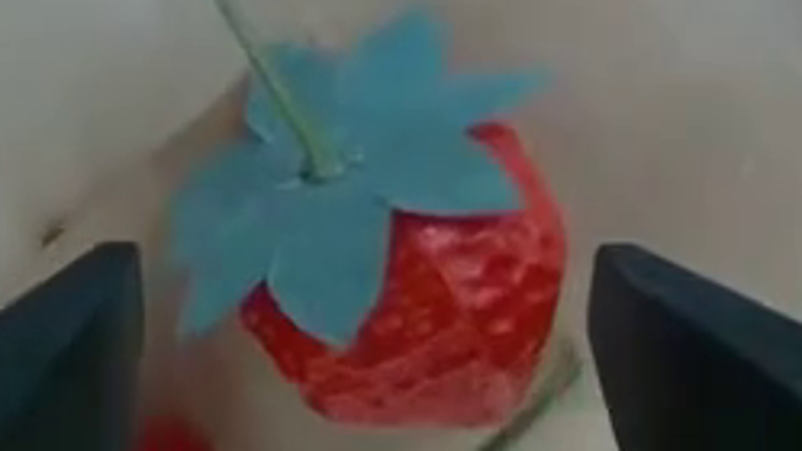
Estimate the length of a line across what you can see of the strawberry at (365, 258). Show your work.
True size ≈ 4.3 cm
Edges: (349, 419), (391, 21)
Size in pixels = √((391 - 349)² + (419 - 21)²) = 400 px
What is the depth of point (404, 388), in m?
0.101
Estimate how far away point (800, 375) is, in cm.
7.6
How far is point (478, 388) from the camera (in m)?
0.102
